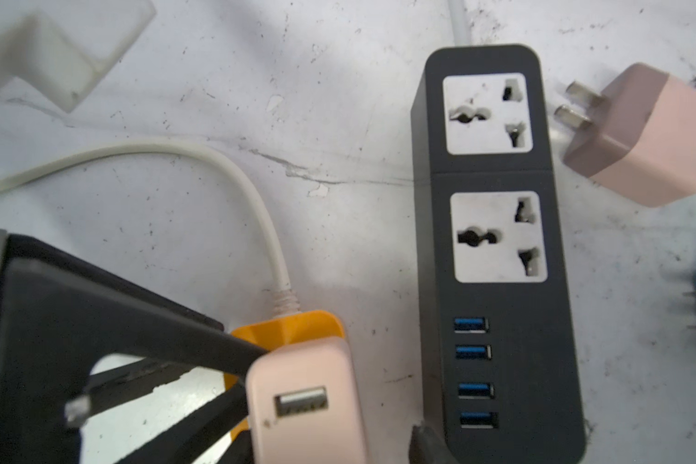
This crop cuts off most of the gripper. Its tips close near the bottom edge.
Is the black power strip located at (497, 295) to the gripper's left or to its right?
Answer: right
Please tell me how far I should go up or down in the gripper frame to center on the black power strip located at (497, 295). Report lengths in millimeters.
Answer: up by 25
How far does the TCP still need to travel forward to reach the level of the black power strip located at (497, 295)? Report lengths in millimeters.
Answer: 38
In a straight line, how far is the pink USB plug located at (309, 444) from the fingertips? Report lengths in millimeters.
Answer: 26
